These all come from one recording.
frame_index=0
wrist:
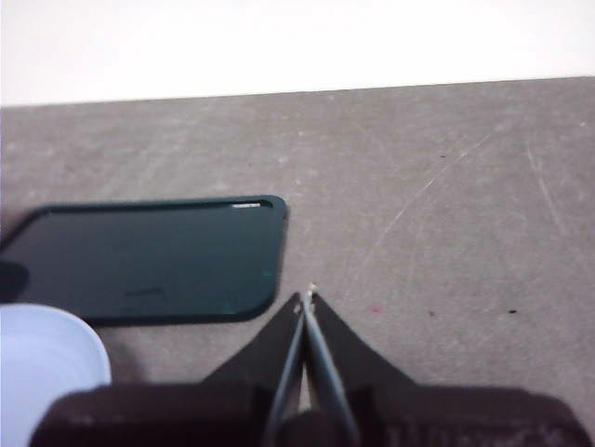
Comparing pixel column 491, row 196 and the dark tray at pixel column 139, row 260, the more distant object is pixel column 491, row 196.
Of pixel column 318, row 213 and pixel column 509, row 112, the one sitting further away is pixel column 509, row 112.
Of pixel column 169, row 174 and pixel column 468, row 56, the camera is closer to pixel column 169, row 174.
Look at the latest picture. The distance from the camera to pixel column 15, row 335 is 27.8 cm.
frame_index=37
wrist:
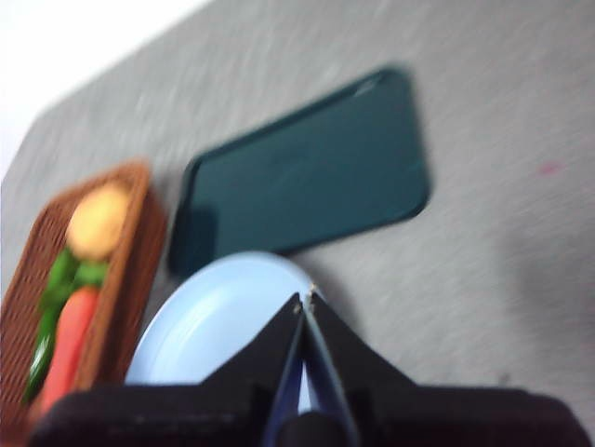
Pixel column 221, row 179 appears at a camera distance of 43.2 cm.
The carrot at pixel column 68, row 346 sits 37.8 cm from the camera.
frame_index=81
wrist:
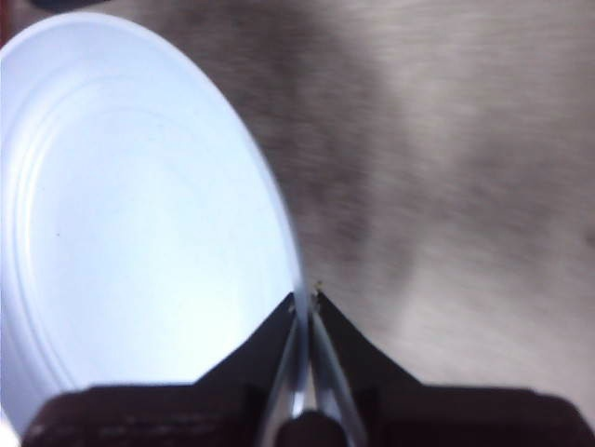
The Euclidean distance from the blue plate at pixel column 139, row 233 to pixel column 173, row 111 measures 5.5 cm.
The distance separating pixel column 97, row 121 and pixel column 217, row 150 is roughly 5.8 cm.
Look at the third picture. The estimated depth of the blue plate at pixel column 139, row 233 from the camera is 17.6 cm.
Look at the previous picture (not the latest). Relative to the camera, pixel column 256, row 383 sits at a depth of 7.9 cm.
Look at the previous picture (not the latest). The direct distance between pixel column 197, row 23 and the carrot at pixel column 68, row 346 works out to 51.8 cm.
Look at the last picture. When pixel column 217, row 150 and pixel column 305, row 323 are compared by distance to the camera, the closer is pixel column 305, row 323.
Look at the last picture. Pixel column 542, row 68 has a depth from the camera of 13.2 cm.
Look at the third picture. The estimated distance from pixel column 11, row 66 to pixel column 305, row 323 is 15.0 cm.
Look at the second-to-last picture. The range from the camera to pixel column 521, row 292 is 23.9 cm.
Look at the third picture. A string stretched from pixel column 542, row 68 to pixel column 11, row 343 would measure 24.8 cm.
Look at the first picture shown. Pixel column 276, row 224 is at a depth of 37.3 cm.
